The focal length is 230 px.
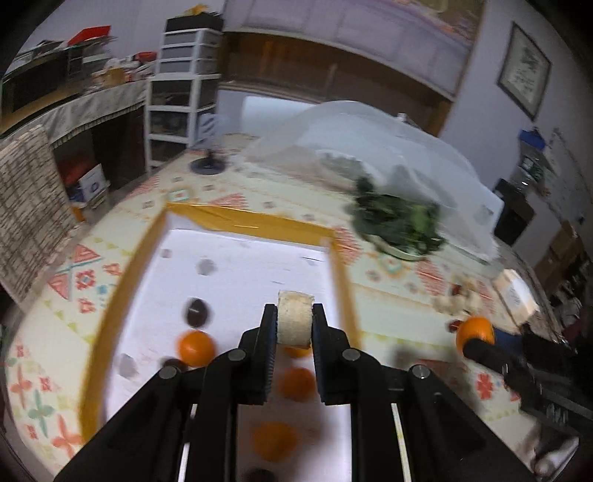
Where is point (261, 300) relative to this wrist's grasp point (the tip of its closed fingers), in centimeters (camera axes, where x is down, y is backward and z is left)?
(1.8, -10.8, 3.5)

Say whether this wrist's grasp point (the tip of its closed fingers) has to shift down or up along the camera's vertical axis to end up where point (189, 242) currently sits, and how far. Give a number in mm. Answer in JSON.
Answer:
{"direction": "up", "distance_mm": 46}

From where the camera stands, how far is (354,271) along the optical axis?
310 mm

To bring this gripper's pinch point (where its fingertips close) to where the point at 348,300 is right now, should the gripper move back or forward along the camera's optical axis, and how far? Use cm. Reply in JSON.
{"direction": "forward", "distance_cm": 9.5}

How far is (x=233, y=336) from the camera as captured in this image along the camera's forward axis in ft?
0.66

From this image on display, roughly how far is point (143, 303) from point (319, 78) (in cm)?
149.9

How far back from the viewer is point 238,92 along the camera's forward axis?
1155mm

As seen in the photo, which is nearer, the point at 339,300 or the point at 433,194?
the point at 339,300

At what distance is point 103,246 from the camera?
0.23 m

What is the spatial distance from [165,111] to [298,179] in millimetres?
1185

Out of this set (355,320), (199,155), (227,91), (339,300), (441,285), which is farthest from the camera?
(227,91)

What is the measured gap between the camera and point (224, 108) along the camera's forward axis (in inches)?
48.15

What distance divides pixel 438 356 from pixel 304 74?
1.54m

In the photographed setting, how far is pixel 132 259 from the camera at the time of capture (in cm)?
18.7

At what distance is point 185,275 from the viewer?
23.3 centimetres

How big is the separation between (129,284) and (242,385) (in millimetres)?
183

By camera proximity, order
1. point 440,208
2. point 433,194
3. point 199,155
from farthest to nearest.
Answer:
point 433,194, point 199,155, point 440,208

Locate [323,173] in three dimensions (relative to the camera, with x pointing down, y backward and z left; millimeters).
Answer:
(-163, -455, -60)

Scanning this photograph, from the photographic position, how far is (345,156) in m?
0.51

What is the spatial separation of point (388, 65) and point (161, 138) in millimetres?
1417

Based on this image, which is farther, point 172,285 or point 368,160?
point 368,160

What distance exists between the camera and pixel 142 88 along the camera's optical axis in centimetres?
85.9

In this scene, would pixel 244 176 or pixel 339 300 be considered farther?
pixel 244 176

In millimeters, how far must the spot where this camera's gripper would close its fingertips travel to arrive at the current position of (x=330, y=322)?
123

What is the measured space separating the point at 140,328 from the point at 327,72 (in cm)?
153.1

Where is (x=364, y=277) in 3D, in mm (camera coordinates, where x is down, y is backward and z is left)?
(37, -306, -97)

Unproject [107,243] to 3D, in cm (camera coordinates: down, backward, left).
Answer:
(-1.0, -22.9, 25.1)
